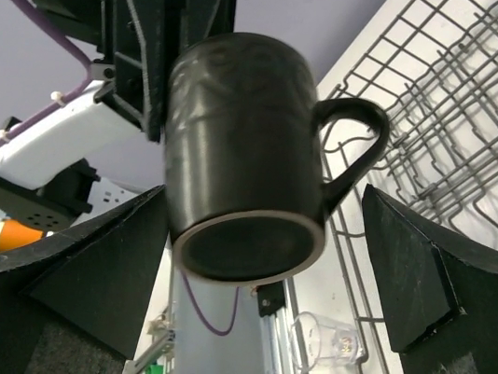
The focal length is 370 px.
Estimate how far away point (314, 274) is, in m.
0.564
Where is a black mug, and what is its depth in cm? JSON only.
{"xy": [251, 203], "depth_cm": 10.1}
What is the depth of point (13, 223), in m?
2.431
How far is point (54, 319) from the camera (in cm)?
7.3
